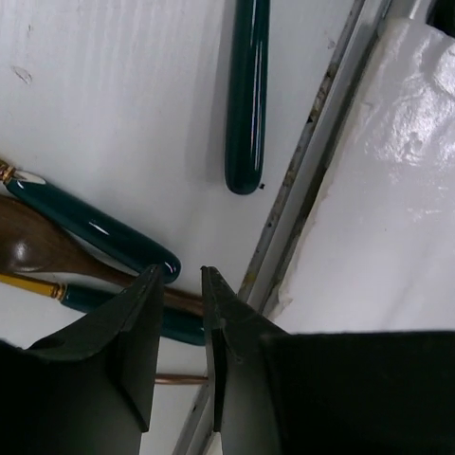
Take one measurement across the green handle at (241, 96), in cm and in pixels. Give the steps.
Actual size ≈ 1.4 cm
Endpoints: (229, 96), (266, 97)
Size in pixels = √((266 − 229)² + (97 − 96)²) = 37 px
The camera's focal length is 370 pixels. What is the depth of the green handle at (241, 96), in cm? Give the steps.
Distance from the camera = focal length × actual size / size in pixels = 370 × 1.4 / 37 = 14.0 cm
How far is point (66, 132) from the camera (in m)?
0.142
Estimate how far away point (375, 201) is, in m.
0.187
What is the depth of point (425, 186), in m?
0.190
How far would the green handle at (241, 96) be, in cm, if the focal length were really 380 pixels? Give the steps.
Distance from the camera = focal length × actual size / size in pixels = 380 × 1.4 / 37 = 14.4 cm
